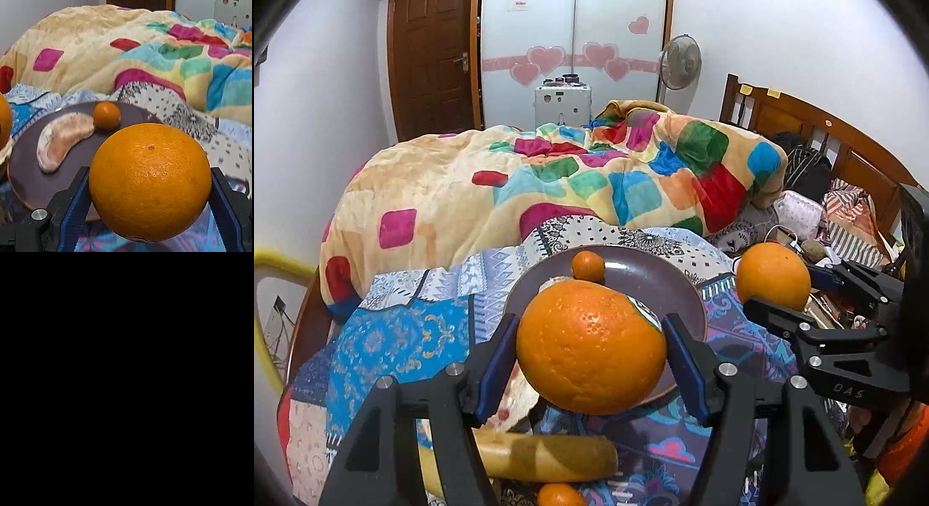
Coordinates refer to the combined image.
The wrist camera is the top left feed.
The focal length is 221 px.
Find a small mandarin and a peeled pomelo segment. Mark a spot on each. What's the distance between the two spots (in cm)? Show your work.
Small mandarin: pixel (106, 115), depth: about 27.4 cm
Peeled pomelo segment: pixel (61, 140), depth: about 25.0 cm
Gap in the image plane: about 6.0 cm
Depth gap = 27.4 - 25.0 = 2.4 cm
Straight-line distance = sqrt(gap in the image plane^2 + depth gap^2) = sqrt(6.0^2 + 2.4^2) = 6.5 cm
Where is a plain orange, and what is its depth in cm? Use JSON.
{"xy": [149, 183], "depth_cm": 8.7}
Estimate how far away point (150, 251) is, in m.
0.164
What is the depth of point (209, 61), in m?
0.510
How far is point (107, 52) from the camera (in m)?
0.557
